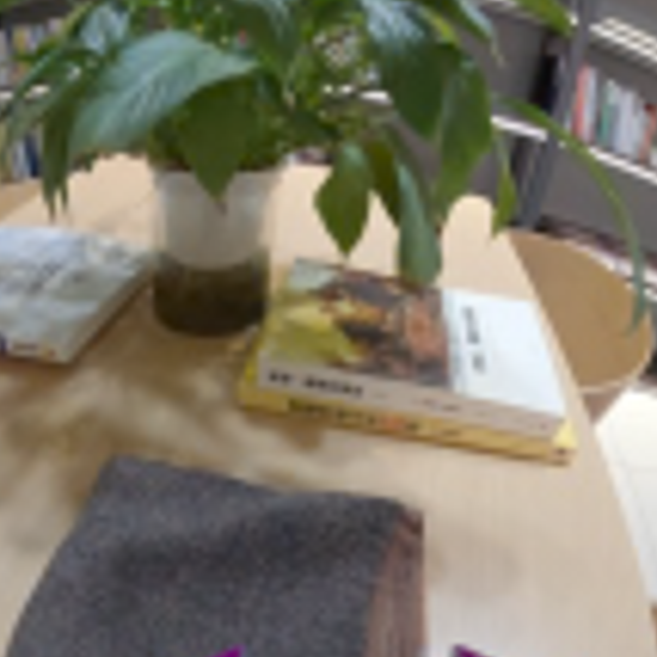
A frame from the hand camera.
nearest to cam (the surface at <89, 119>|the surface at <598, 156>) ... The surface at <89, 119>.
3D distance between the surface at <89, 119> and the surface at <389, 567> ... 23 centimeters.
camera-to-surface at <389, 371> distance ... 34 centimeters.
Distance (the surface at <598, 156>, the surface at <132, 346>) ... 162 centimeters.
nearest to cam (the surface at <334, 469>|the surface at <463, 138>) ... The surface at <463, 138>.
depth of the surface at <132, 346> ... 40 centimeters.
the surface at <389, 371> distance from the surface at <334, 469> ... 7 centimeters.
viewer distance to the surface at <389, 567> ... 22 centimeters.
